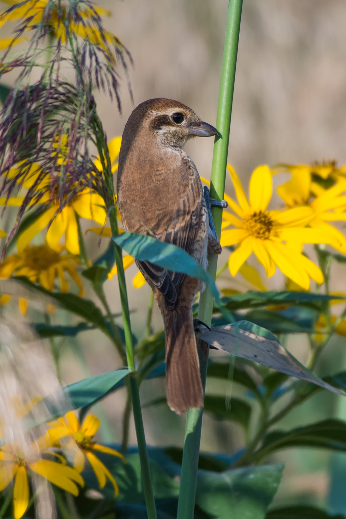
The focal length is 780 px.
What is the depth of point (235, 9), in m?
0.34
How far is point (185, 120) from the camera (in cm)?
46.1
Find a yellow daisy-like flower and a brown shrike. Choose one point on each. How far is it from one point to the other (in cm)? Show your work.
Yellow daisy-like flower: at (269, 231), depth ≈ 44.8 cm
Brown shrike: at (171, 221), depth ≈ 41.6 cm
Difference in the image plane ≈ 5.6 cm
Depth difference = 44.8 - 41.6 = 3.2 cm
Total distance = √(difference in the image plane² + depth difference²) = √(5.6² + 3.2²) = 6.4 cm
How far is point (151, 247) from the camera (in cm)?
31.3
